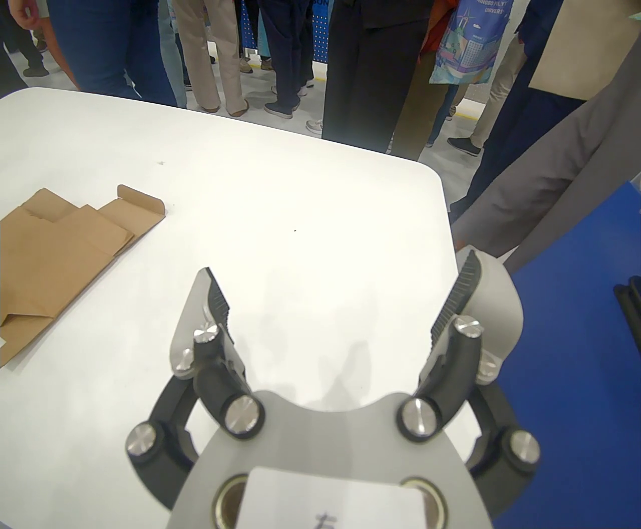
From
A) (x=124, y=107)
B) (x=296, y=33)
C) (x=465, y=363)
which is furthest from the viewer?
(x=296, y=33)

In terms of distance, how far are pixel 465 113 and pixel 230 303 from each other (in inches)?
116.70

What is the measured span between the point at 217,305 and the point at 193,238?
24.7 cm

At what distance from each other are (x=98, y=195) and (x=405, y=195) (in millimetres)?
477

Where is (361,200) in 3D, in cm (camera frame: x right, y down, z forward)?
(4.6, -8.0, 39.3)

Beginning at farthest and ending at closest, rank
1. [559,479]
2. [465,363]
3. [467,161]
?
[467,161]
[559,479]
[465,363]

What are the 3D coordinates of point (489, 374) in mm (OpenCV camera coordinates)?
(48, 40, 75)

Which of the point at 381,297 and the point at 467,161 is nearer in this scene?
the point at 381,297

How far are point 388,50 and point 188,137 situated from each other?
61.7cm

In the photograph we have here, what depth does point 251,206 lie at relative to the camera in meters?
0.349

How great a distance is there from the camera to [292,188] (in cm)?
38.7

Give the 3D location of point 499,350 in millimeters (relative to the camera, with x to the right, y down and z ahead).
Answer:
(54, 34, 78)

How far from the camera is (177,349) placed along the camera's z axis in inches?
2.88

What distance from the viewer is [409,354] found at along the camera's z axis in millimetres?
249

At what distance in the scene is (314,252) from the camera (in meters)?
0.313

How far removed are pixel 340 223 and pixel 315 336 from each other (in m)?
0.170

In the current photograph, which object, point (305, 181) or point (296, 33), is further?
point (296, 33)

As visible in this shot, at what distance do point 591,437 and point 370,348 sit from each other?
0.233 m

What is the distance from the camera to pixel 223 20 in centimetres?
122.9

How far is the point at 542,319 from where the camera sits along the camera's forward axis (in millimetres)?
327

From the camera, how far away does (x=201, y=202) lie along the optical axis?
1.111 ft

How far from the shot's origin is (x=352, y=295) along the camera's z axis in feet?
0.929

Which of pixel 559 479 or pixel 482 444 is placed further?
pixel 559 479
